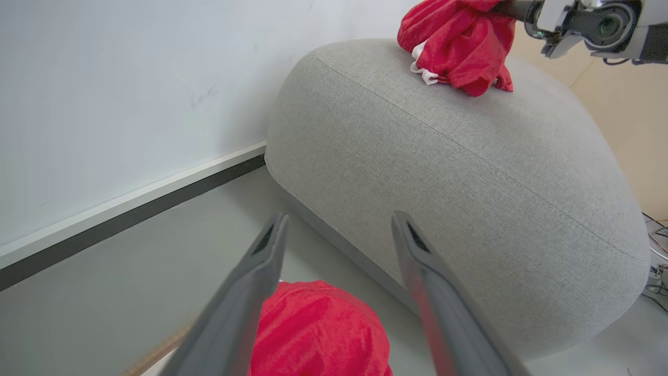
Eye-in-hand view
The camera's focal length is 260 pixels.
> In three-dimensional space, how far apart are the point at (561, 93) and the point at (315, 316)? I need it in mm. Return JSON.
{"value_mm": 628}
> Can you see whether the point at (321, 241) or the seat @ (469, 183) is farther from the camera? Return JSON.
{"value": "point at (321, 241)"}
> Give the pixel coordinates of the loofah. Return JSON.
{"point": null}
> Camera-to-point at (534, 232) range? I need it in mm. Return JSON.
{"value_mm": 274}
